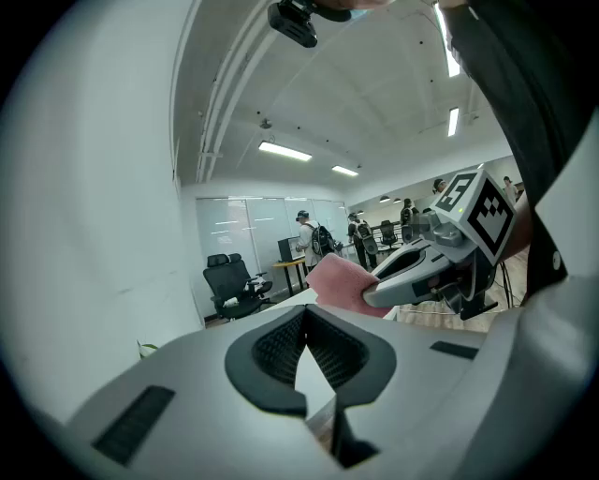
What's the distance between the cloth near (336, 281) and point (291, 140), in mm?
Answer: Around 3728 mm.
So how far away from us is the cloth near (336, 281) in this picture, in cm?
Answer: Roughly 18 cm from the viewpoint.
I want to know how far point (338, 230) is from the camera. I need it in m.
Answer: Around 5.28 m.
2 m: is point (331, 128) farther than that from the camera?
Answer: Yes.
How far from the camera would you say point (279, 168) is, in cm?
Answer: Maybe 375 cm.
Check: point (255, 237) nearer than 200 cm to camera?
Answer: No.
